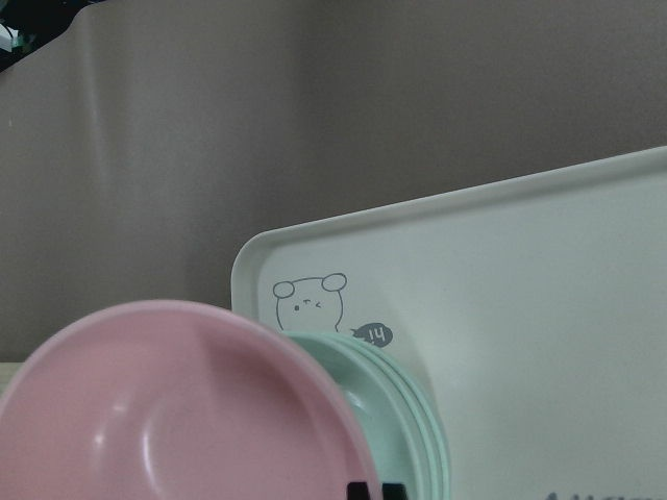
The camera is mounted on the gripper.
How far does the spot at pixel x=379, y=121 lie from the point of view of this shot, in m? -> 0.32 m
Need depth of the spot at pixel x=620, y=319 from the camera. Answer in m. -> 0.24 m
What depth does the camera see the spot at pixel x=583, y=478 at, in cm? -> 24 cm
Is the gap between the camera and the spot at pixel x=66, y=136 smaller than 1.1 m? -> yes
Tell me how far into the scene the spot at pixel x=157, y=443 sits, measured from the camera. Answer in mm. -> 197 mm
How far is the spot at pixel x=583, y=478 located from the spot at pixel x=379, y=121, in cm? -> 24 cm
